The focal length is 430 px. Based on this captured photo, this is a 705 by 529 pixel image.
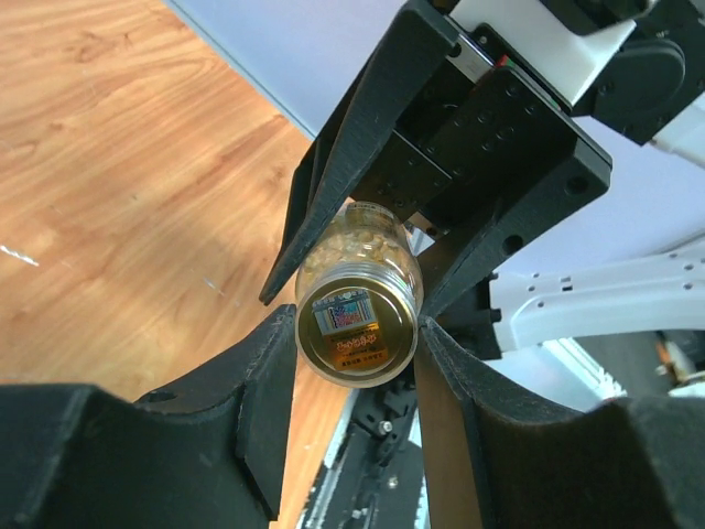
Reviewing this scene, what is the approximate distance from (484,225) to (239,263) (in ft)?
1.02

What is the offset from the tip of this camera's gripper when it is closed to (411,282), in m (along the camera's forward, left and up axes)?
(0.011, -0.020, 0.013)

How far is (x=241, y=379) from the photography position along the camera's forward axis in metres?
0.09

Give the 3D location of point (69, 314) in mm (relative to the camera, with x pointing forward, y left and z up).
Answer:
(317, 215, -34)

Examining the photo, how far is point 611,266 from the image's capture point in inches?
14.45

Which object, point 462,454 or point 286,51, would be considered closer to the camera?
point 462,454

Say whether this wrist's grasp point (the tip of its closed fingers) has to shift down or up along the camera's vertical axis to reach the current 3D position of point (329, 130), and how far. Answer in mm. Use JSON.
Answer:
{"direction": "up", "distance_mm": 79}

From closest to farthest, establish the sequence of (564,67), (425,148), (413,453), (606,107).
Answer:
(564,67) → (425,148) → (606,107) → (413,453)

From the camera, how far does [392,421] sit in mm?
446

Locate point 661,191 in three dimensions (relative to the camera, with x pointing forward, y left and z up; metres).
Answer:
(0.597, -0.424, 0.108)

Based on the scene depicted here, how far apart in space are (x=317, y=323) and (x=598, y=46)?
0.14 m

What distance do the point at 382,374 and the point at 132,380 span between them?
0.26 m

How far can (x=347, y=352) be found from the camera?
13.7 cm

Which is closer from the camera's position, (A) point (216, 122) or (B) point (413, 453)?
(B) point (413, 453)

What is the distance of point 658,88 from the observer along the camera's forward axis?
0.20 m

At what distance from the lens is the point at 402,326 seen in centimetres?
13.3

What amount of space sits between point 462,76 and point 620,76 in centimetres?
9.3

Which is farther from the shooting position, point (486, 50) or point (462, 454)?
point (486, 50)

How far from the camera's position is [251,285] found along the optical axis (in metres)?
0.43

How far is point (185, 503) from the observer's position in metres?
0.06

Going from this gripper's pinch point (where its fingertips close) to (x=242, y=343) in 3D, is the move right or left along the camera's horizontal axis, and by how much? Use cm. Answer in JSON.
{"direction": "left", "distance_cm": 2.9}

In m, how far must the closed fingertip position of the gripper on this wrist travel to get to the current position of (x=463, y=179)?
0.08

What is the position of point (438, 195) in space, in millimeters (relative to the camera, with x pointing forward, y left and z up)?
(202, -37, 34)

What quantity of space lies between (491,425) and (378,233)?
0.365ft

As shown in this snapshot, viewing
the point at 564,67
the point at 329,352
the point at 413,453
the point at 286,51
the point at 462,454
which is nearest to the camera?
the point at 462,454

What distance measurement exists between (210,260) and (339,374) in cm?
31.0

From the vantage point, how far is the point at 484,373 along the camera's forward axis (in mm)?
93
